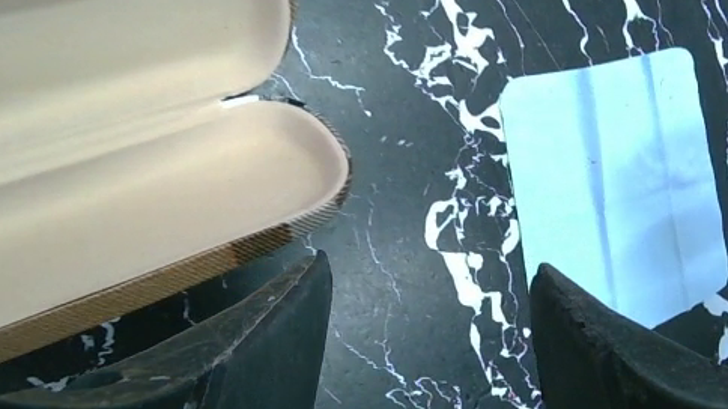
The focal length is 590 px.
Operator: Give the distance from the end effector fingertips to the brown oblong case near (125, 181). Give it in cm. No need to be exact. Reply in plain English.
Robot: Straight-line range from the fingertips to the brown oblong case near (125, 181): 10 cm.
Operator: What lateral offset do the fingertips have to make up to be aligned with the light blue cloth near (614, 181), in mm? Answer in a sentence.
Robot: With respect to the gripper tips, the lateral displacement of the light blue cloth near (614, 181) is 89 mm right.
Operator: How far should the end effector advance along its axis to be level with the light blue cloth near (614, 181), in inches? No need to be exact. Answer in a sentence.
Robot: To be level with the light blue cloth near (614, 181), the gripper must still advance 4 in.
